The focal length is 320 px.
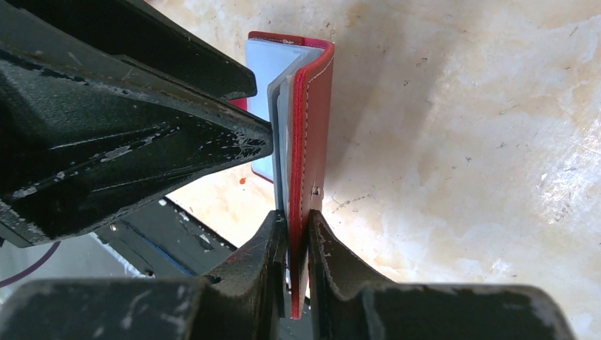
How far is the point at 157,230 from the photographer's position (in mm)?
346

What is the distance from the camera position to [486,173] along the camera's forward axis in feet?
0.565

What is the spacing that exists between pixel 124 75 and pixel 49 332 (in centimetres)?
7.4

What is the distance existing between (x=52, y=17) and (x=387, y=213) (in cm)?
19.0

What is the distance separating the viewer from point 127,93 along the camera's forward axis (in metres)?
0.086

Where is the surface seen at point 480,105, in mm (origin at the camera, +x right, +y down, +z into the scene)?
(95, -34, 166)

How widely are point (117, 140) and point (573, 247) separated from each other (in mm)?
212

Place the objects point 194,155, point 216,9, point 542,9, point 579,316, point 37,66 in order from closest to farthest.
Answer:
point 37,66 → point 194,155 → point 542,9 → point 579,316 → point 216,9

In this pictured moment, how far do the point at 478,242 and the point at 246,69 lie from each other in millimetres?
160

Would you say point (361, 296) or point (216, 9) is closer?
point (361, 296)

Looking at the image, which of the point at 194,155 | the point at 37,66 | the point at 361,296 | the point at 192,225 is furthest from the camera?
the point at 192,225

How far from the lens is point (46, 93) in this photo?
81 millimetres

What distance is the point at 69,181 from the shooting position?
105 mm

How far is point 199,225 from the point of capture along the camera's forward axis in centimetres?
31.1

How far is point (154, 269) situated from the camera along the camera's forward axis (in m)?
0.361

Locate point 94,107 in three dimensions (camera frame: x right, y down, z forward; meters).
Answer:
(-0.057, -0.017, 0.089)

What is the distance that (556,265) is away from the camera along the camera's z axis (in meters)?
0.166

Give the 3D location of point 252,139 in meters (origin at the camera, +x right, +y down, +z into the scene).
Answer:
(-0.018, -0.011, 0.119)

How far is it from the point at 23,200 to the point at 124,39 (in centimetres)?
6.4

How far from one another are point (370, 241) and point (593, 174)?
0.125m

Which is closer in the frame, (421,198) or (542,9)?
(542,9)

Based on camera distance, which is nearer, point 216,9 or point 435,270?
point 435,270

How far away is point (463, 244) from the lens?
7.40 inches
